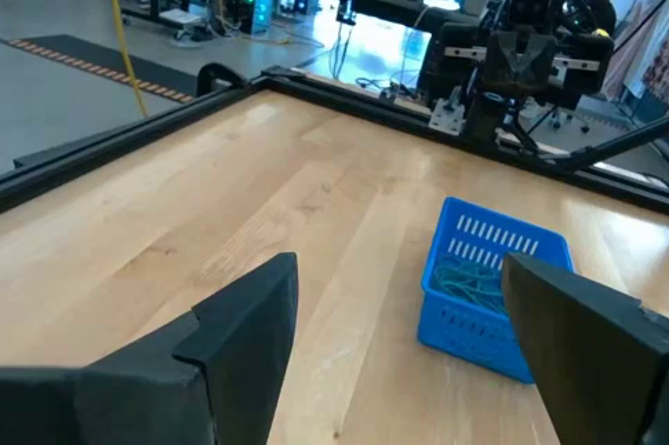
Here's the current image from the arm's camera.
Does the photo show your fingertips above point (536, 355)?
Yes.
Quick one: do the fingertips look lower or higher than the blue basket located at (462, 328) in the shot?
The fingertips are higher in the shot.
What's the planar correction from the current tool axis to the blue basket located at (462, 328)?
Move the gripper 5.9 cm to the right and 12.6 cm down.
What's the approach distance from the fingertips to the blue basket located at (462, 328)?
About 15.5 cm, forward only.
